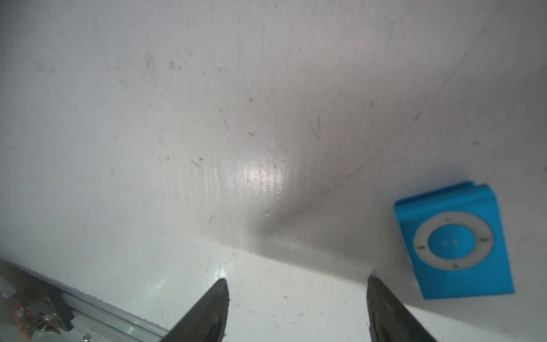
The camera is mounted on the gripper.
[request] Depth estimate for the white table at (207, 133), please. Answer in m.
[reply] 0.091 m
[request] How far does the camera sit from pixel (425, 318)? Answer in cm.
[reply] 9.6 cm
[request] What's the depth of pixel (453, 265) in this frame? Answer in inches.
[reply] 2.7 in
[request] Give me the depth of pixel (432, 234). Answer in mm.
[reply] 68 mm
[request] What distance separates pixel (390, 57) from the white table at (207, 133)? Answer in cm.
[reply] 7.9 cm
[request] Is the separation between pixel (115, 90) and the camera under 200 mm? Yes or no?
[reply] Yes
